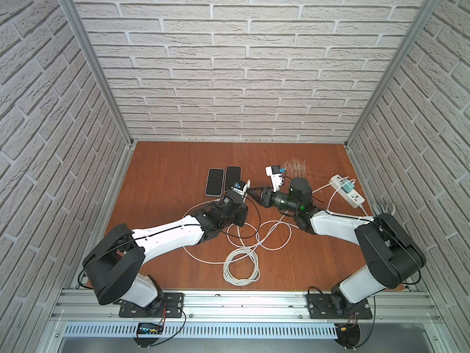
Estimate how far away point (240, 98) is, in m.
1.067
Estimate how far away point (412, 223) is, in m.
0.848
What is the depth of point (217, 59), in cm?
92.7
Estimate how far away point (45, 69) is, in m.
0.689
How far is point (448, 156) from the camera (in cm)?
70.2
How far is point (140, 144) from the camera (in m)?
1.223
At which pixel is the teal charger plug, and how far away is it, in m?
(347, 187), 0.975 m
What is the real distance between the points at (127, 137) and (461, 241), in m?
1.371
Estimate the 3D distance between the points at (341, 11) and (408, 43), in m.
0.285
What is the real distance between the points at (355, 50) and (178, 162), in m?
0.893
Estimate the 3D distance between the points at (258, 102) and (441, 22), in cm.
66.1
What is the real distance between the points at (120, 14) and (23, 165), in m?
0.583
